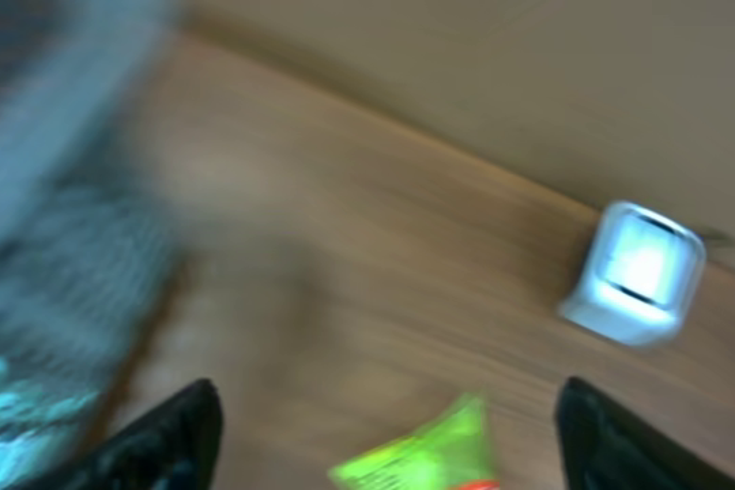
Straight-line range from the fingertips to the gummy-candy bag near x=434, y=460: 31.5 cm.
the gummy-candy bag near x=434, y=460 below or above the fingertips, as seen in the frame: Below.
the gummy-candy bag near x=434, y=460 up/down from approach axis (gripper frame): Down 25.4 cm.
